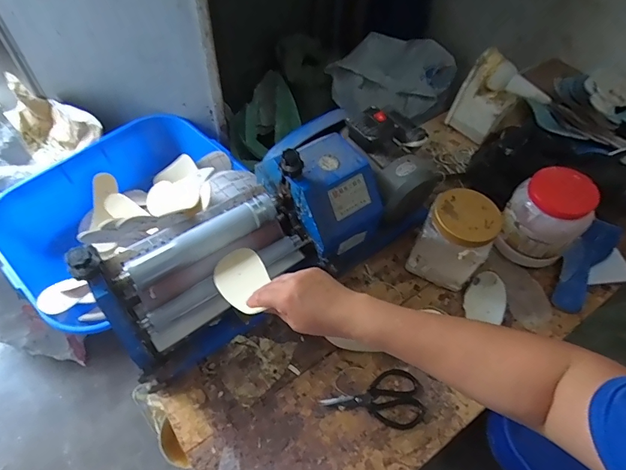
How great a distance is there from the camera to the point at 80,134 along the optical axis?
124.0 cm

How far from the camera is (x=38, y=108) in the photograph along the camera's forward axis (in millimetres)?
1323

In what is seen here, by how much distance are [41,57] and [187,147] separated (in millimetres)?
505

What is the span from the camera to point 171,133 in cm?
121.0

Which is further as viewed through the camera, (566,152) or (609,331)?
(609,331)

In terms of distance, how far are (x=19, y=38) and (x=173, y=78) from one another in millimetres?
479

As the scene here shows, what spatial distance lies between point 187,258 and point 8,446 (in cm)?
115.1

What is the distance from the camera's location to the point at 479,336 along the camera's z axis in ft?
1.354

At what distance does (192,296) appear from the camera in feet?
2.218

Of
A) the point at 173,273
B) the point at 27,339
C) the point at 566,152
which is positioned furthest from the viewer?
the point at 27,339

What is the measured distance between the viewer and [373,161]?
2.629 ft

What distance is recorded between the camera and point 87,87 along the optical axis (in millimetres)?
1229

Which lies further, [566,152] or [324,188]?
[566,152]

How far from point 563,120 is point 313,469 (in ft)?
3.385

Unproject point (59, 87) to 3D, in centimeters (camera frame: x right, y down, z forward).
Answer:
(-81.2, -47.0, 126.3)

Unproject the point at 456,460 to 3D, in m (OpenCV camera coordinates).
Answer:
(0.420, 0.664, 1.212)

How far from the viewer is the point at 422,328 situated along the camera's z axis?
1.420 feet

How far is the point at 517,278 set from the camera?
0.863 meters

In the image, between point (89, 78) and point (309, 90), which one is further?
point (309, 90)

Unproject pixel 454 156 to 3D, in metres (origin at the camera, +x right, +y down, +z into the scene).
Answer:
(0.358, -0.200, 1.046)

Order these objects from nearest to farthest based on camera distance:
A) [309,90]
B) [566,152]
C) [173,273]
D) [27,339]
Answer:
[173,273] → [566,152] → [27,339] → [309,90]

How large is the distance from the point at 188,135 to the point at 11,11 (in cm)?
56.8

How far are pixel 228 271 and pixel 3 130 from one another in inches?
39.62
